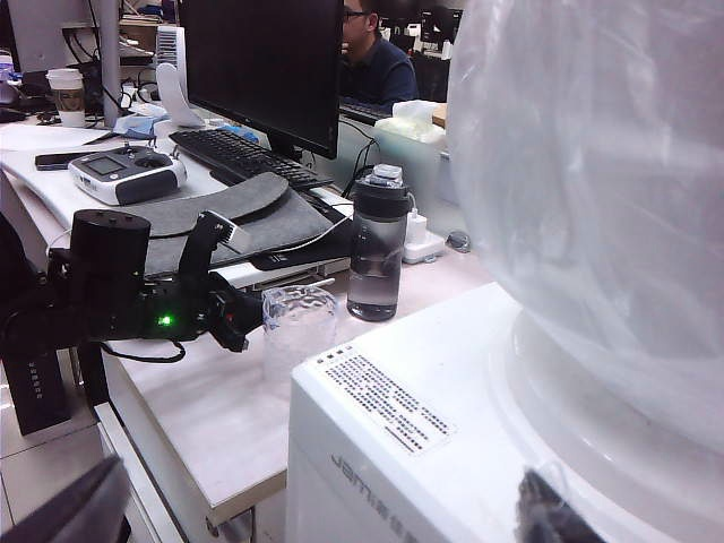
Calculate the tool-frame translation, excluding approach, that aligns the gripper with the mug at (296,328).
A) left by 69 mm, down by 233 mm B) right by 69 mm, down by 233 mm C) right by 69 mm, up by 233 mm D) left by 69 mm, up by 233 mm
A
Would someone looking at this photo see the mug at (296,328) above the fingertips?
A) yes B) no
A
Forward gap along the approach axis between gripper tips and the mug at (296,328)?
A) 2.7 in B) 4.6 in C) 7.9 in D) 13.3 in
D
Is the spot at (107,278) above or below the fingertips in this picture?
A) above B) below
A
